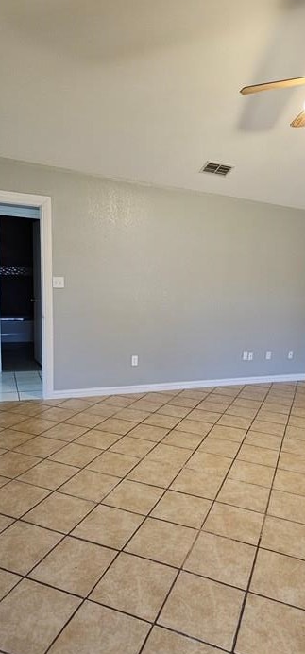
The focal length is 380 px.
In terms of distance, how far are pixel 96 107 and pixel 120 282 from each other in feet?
5.24

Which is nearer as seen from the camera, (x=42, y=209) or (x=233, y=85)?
(x=233, y=85)

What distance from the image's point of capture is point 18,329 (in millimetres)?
7190

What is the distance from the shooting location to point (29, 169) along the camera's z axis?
11.9 feet

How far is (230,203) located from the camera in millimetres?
4393

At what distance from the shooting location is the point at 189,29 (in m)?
2.40

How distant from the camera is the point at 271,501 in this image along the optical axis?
2.21 metres

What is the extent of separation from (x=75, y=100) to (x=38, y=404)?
8.79 feet

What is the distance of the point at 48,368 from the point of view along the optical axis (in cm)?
393

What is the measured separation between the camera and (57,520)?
2002 mm

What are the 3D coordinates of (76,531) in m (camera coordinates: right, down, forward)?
(-0.39, 1.06, 1.91)

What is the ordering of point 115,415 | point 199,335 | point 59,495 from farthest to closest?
point 199,335 → point 115,415 → point 59,495

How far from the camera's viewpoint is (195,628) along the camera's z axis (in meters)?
1.37

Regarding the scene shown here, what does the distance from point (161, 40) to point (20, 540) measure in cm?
298

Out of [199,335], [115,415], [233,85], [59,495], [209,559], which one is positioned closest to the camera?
[209,559]

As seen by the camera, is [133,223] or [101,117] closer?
[101,117]

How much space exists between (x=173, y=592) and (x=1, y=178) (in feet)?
11.4

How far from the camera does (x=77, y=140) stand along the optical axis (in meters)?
3.37

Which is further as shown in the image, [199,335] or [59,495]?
[199,335]

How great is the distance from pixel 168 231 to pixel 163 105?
53.0 inches

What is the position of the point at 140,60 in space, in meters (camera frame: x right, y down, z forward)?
(-0.07, -1.74, 2.60)

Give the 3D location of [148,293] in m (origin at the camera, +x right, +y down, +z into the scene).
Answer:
(-0.03, -0.36, 4.20)

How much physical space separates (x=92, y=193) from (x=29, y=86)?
1133mm
